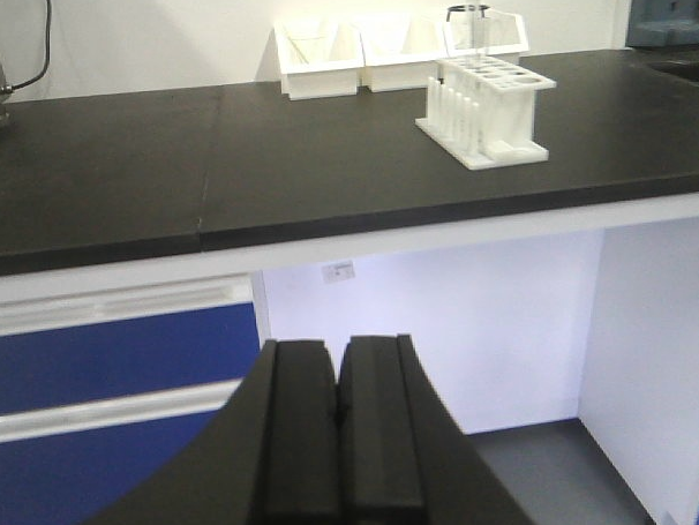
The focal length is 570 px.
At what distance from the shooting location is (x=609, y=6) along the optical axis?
130.7 centimetres

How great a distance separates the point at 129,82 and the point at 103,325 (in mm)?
758

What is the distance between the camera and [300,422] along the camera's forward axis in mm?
97

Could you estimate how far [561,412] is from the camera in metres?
1.353

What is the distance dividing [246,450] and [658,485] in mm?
1221

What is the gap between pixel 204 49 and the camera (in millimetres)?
1208

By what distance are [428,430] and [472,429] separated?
132.2 centimetres

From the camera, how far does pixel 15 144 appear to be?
91.1cm

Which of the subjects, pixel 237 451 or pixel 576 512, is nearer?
pixel 237 451

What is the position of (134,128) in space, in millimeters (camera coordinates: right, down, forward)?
(-367, -228, 957)

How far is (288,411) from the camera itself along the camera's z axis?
10.0cm

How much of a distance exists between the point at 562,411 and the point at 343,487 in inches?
54.89

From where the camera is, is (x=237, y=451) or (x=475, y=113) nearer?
(x=237, y=451)

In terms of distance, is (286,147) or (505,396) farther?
(505,396)

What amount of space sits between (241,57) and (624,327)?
3.140 feet

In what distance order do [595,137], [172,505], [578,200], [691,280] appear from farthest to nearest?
[691,280] > [595,137] > [578,200] > [172,505]

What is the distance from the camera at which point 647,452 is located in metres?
1.106

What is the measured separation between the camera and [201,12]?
1173mm

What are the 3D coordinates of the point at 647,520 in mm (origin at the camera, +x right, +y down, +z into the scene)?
(569, 493, 1133)

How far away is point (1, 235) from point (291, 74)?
598 mm

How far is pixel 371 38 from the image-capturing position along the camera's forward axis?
124.5 cm

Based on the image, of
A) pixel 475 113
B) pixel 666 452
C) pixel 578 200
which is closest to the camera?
pixel 578 200

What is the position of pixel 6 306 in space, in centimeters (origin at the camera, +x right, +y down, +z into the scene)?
(-37.2, 4.7, 61.6)
